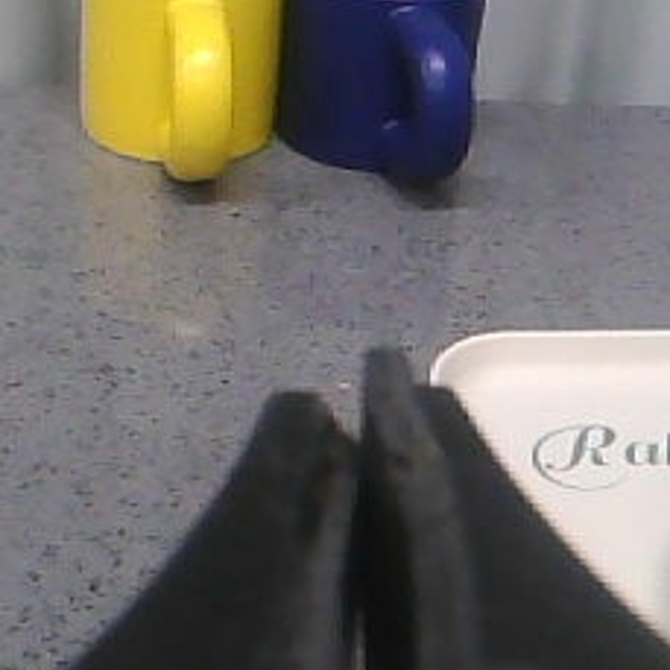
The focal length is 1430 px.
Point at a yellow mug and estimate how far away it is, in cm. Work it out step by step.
Location: (179, 68)
Edge pixels: (83, 55), (276, 55)
Size in pixels = 276 − 83 = 193 px
Actual size ≈ 8.3 cm
Distance from the camera = focal length × actual size / size in pixels = 1430 × 8.3 / 193 = 61.5 cm
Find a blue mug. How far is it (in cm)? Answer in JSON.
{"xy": [381, 33], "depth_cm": 59.2}
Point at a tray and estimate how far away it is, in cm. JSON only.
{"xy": [607, 425], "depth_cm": 45.7}
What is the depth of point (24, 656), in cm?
34.5
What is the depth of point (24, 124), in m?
0.64
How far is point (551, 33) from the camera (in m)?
0.71
